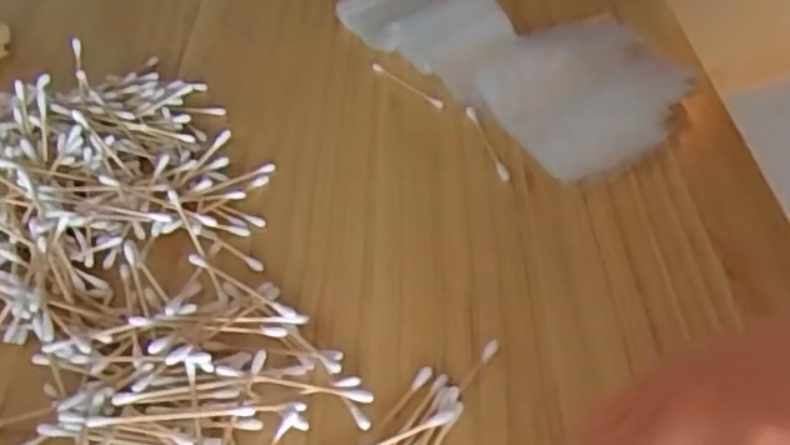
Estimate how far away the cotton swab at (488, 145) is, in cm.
43.9
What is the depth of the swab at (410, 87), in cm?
49.1
